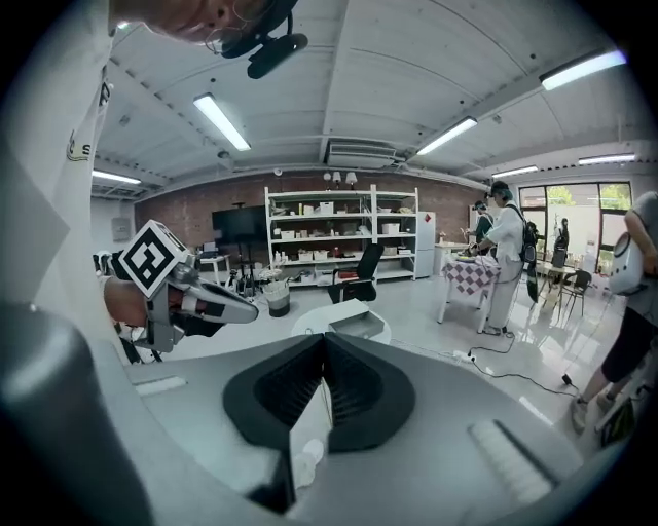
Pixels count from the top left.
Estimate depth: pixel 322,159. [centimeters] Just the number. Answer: 314.8
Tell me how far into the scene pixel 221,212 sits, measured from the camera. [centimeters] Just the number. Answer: 296.4
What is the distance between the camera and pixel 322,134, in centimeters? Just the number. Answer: 218.3
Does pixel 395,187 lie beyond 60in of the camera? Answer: yes
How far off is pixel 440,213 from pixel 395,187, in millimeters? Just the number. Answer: 1564
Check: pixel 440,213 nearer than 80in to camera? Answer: no
